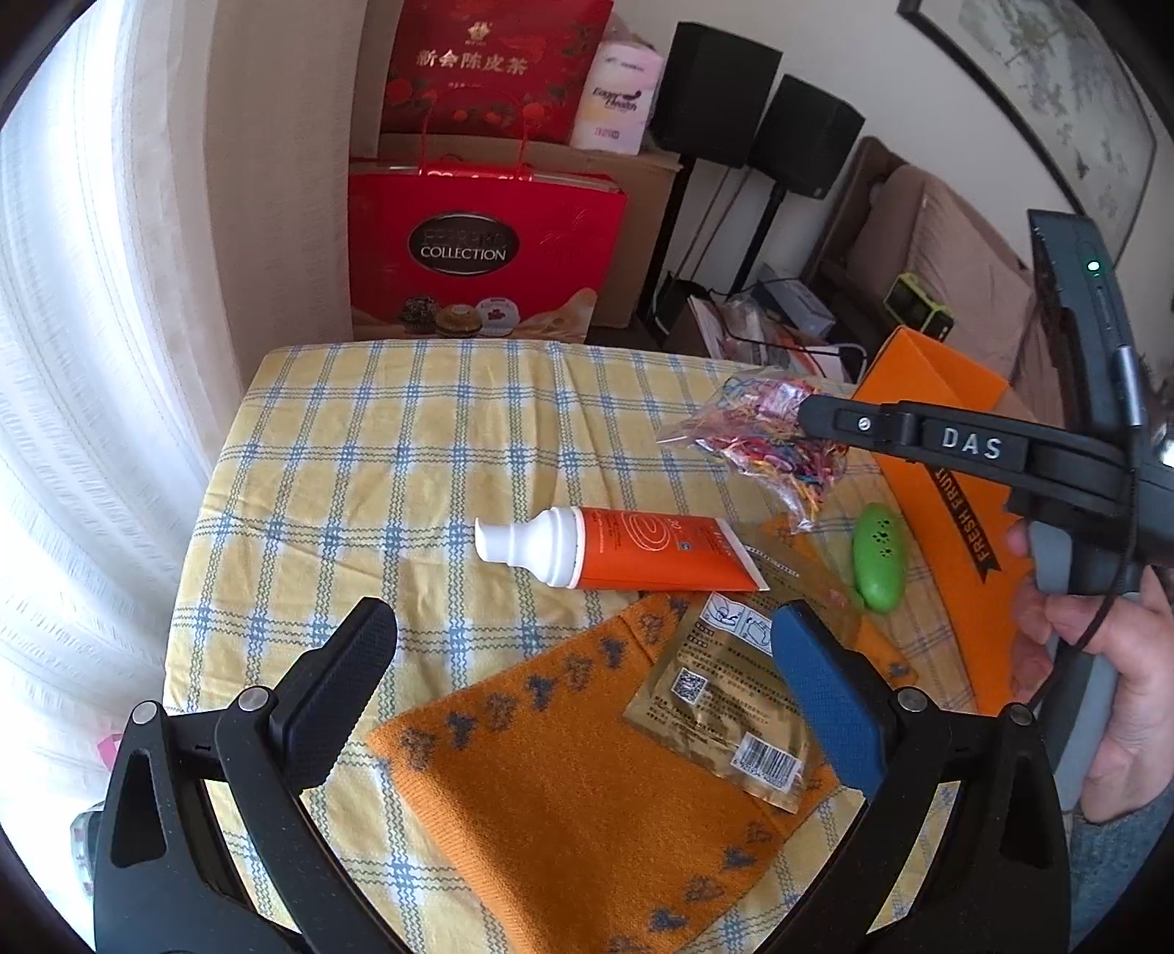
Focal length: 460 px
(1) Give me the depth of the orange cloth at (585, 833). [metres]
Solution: Close to 0.114 metres.
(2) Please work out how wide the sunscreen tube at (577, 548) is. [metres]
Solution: Looks like 0.031 metres.
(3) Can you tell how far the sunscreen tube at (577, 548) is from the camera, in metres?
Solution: The sunscreen tube at (577, 548) sits about 0.169 metres away.
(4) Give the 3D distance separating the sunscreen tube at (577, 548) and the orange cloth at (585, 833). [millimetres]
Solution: That's roughly 105 millimetres.
